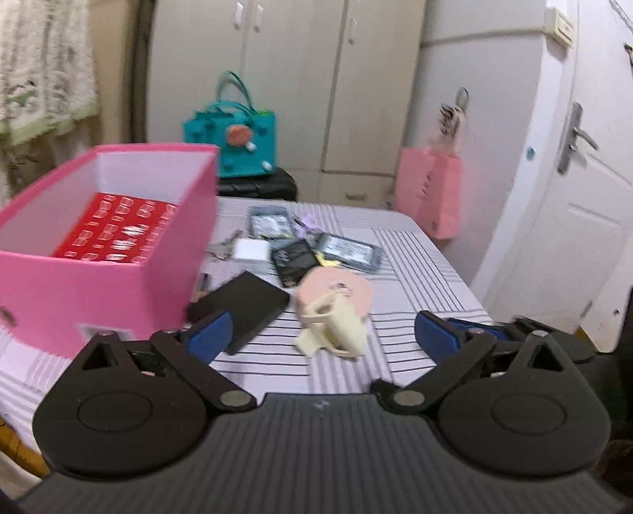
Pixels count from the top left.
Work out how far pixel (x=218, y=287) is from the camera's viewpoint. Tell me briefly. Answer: Pixel (x=218, y=287) appears at a camera distance of 271 millimetres.
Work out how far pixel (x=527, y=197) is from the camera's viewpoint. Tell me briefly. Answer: Pixel (x=527, y=197) appears at a camera distance of 670 millimetres.
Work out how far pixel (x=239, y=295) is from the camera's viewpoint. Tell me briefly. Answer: Pixel (x=239, y=295) appears at a camera distance of 268 millimetres.
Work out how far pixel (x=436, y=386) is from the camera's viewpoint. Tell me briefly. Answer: Pixel (x=436, y=386) appears at a camera distance of 63 millimetres.
